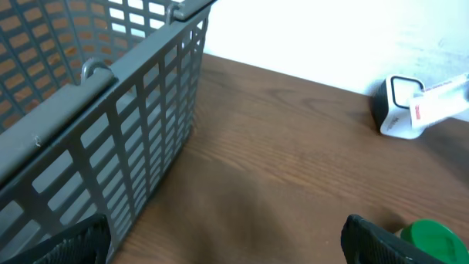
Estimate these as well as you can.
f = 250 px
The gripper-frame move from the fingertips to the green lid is 10 inches to the right, 7 inches down and 6 inches forward.
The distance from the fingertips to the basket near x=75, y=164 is 4 inches.
